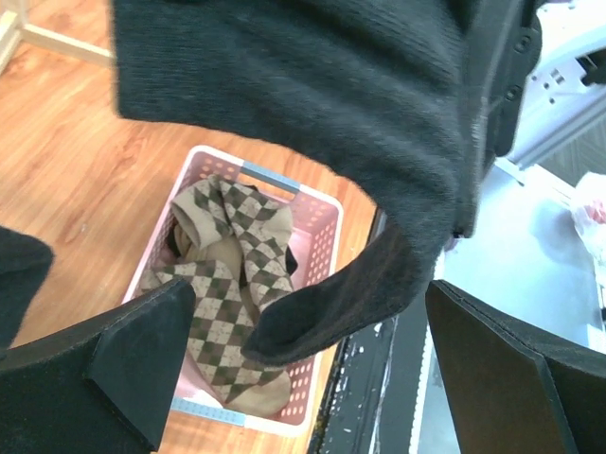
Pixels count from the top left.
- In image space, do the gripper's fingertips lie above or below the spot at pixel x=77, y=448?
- Above.
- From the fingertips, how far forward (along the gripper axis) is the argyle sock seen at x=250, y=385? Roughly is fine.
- 3 inches.
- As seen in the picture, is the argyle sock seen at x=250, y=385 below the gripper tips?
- Yes.
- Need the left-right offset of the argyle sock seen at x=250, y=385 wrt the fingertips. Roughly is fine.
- Left 3 inches.
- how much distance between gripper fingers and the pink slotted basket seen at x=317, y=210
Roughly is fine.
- 16 inches.
